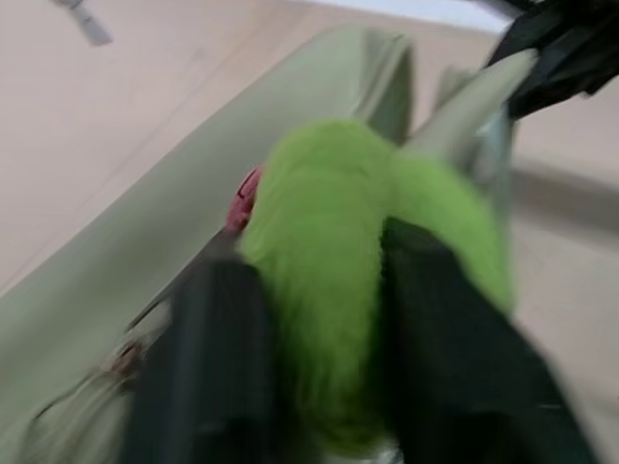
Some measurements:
### Distance of the plush located at x=340, y=251 from the lens in centimetres?
7.7 centimetres

### For this image, determine the depth of the spot at x=153, y=96. Give it in centimetres.
44.7 centimetres

### Tell me the distance from the camera to the spot at x=121, y=169. Give it in centimetres.
37.5 centimetres

### Checking: how far is the spot at x=166, y=77 from my camera right now in centimetres?
47.1 centimetres

### What's the depth of the spot at x=337, y=13 in this frame in centimetres?
60.8 centimetres

### What's the range from the camera to the spot at x=228, y=267 in centimetres?
7.3 centimetres

### Distance between the plush located at x=340, y=251 and the spot at x=166, y=77 please
Give it in centimetres.
43.3 centimetres

